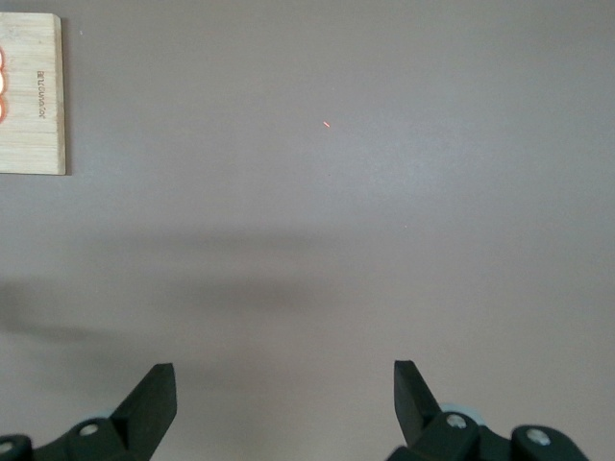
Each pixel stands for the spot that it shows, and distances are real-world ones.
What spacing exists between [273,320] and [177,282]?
0.542 feet

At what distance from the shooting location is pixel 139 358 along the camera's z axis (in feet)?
2.009

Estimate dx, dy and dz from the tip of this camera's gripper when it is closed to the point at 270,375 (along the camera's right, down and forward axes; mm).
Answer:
(-53, 172, 437)

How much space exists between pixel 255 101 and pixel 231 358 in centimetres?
40.7

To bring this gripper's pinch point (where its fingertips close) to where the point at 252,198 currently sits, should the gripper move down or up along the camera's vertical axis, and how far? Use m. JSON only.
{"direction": "up", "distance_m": 0.112}

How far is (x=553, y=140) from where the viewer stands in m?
0.535

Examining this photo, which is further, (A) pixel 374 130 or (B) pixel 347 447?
(B) pixel 347 447

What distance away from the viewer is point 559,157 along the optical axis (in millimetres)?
537

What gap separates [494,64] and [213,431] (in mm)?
721

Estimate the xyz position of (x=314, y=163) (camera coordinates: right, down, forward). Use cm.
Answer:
(0.7, -10.3, 56.1)

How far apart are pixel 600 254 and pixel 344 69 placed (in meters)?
0.469

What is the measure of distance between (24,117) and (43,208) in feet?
0.465

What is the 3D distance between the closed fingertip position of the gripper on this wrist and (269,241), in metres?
0.420

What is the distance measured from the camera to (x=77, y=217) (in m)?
0.594

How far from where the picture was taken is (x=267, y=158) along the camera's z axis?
56.5cm

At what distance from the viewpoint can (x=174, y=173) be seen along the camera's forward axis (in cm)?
57.7

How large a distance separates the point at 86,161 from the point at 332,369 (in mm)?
510

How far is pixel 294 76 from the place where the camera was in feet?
1.803

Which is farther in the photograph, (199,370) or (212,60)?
(199,370)

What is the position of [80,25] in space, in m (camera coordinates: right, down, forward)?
(-0.350, -0.315, 0.562)

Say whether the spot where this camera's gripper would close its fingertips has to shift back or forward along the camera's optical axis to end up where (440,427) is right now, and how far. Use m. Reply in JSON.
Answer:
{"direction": "back", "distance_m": 0.063}

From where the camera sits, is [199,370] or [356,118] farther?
[199,370]

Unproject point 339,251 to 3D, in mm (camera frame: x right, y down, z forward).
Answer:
(46, 29, 573)

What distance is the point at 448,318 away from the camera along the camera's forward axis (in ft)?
1.878

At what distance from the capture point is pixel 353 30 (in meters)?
0.537
